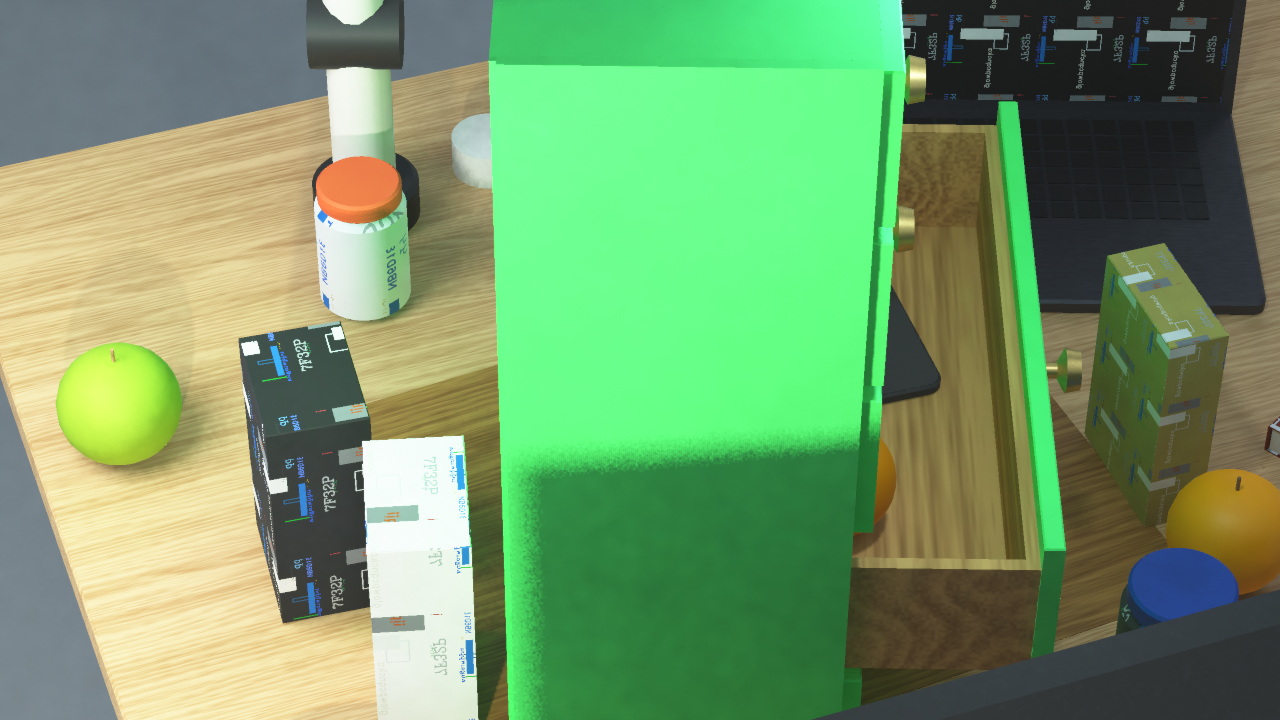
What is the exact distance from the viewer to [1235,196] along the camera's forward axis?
7.998 ft

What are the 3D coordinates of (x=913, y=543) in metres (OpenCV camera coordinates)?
(0.162, 0.109, 2.028)

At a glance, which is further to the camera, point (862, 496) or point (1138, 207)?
point (1138, 207)

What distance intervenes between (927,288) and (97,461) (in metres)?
0.55

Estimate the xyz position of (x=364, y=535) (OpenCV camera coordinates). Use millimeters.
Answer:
(-169, 108, 2108)

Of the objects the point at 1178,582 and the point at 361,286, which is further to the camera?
the point at 361,286

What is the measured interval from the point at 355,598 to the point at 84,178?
48.1 cm

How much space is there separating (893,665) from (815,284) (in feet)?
1.00

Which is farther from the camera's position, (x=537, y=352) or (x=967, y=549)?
(x=967, y=549)

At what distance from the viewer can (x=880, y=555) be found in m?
2.02

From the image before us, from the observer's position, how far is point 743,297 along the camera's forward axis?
5.753 ft

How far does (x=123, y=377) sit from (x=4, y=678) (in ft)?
4.08

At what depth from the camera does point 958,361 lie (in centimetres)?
214.7

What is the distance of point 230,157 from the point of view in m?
2.48

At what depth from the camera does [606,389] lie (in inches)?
70.79

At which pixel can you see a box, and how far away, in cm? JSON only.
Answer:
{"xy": [420, 578], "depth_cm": 196.9}

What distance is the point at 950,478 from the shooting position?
206.9 centimetres

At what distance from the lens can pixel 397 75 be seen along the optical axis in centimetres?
409.4
